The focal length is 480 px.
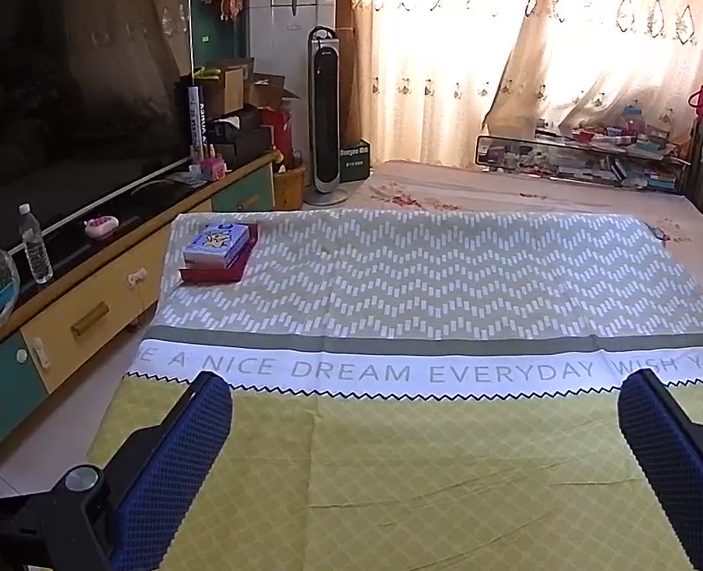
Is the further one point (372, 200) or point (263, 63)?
point (263, 63)

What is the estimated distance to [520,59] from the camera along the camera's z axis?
2514 millimetres

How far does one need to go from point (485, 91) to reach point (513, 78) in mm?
193

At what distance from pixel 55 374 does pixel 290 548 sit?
1283 millimetres

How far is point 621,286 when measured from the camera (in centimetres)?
47.0

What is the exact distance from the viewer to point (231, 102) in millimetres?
2052

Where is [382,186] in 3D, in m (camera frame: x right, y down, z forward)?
(0.148, -0.480, 2.297)

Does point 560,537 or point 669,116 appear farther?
point 669,116

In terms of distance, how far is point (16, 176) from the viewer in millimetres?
1246

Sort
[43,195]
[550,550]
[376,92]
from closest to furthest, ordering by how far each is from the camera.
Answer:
[550,550] < [43,195] < [376,92]

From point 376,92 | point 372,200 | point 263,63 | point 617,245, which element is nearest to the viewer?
point 617,245

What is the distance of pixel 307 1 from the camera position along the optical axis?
2307 mm

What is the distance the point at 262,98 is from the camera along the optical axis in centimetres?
226.0

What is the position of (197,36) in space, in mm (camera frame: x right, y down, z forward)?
(-842, -1256, 2158)

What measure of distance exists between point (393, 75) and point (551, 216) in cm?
250.8

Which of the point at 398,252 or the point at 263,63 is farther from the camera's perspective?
the point at 263,63

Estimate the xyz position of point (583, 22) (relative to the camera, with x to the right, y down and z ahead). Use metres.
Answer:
(1.330, -1.543, 2.259)

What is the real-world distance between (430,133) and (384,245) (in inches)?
99.88

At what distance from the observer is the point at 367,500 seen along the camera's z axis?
276 mm

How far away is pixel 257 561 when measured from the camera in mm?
239

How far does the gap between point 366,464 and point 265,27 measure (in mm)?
2578

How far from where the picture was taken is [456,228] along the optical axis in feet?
1.89

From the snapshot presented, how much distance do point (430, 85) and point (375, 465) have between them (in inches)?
111.45
